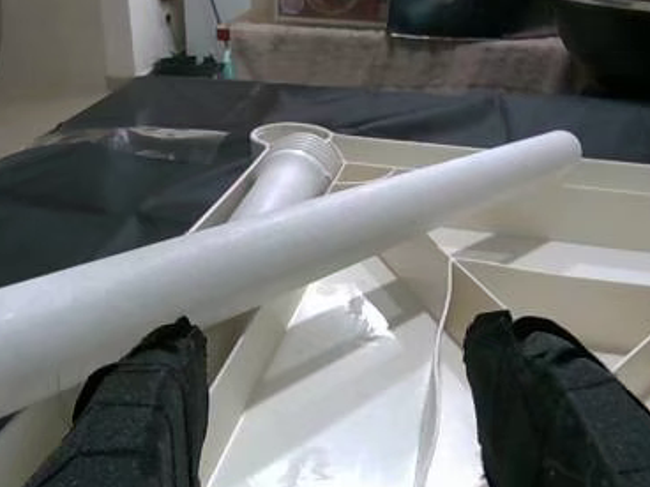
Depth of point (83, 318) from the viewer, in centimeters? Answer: 19.6cm
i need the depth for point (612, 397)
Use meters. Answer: 0.077m
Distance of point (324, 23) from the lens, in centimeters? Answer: 108.2cm
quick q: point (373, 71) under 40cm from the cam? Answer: No
